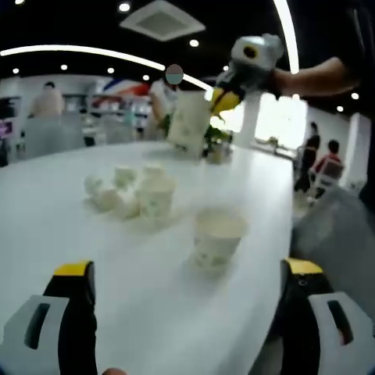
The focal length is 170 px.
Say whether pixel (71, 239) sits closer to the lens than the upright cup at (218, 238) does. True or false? false
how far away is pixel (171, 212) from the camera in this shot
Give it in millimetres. around 374 mm
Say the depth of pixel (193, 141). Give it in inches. around 10.0 in
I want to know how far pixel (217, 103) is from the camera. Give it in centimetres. around 24.2 cm
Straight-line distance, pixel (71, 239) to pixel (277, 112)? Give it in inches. around 217.0 in
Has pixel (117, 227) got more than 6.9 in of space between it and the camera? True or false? true
